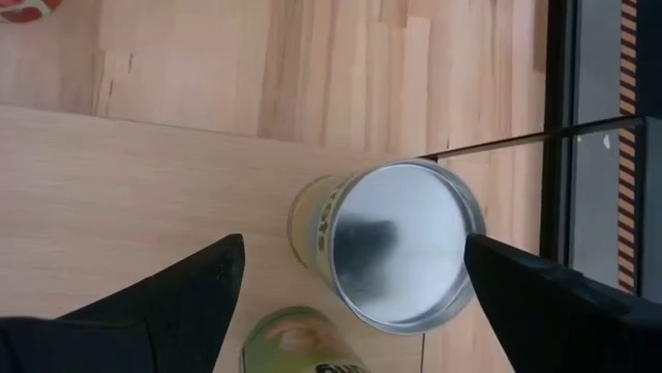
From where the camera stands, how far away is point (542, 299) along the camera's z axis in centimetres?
7.4

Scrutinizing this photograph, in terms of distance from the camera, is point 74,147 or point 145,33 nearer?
point 74,147

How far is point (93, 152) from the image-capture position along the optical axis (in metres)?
0.189

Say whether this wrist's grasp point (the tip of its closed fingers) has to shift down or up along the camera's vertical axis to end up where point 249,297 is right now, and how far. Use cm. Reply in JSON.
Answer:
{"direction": "down", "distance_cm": 4.9}

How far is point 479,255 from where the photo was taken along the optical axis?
0.098 metres

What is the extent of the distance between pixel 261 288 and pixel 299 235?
0.056 metres

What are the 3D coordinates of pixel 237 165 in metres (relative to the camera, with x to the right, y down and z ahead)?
(-0.057, -0.015, 0.210)

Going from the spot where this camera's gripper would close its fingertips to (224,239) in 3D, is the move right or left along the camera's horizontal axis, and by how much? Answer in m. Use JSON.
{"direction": "left", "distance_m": 0.042}

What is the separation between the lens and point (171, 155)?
20.0 cm

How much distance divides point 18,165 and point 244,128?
13.2 centimetres

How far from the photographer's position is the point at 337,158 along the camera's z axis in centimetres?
23.0

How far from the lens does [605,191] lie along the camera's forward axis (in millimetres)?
322

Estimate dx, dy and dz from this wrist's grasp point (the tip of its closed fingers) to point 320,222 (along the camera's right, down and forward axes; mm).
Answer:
(-14, -5, 31)

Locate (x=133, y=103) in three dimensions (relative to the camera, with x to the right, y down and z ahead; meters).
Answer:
(-0.137, -0.061, 0.234)

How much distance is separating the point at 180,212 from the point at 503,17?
0.339 meters

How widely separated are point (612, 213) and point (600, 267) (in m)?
0.054

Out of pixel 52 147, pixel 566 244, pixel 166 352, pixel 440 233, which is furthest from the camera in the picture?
pixel 566 244

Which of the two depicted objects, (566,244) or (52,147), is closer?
(52,147)

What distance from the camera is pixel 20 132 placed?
0.180m

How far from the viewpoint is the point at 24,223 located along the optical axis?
0.588 feet

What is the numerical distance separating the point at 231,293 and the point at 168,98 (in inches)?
7.72

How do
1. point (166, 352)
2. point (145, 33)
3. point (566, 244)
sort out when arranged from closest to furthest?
1. point (166, 352)
2. point (145, 33)
3. point (566, 244)

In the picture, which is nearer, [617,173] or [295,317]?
[295,317]

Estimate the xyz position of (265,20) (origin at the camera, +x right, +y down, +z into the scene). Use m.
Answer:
(-0.050, -0.132, 0.261)

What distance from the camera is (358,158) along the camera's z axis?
235 mm

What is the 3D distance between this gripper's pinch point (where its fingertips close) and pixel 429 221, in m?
0.040

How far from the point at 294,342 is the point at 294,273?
0.056 m
